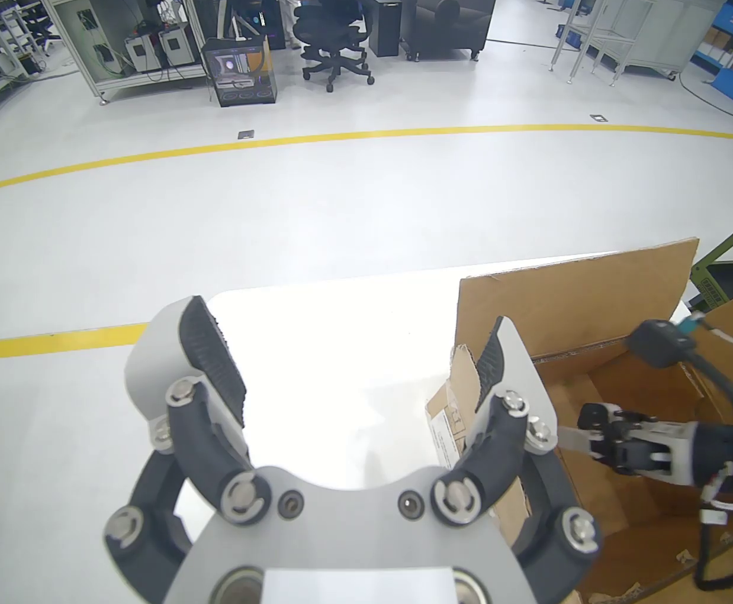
The camera is separated from the white table located at (x=340, y=321) by 21.0 inches.
Comparing the box located at (x=577, y=309) with the surface at (x=189, y=207), the object at greater depth is the surface at (x=189, y=207).
The surface at (x=231, y=296) sits 22.0 inches from the camera.
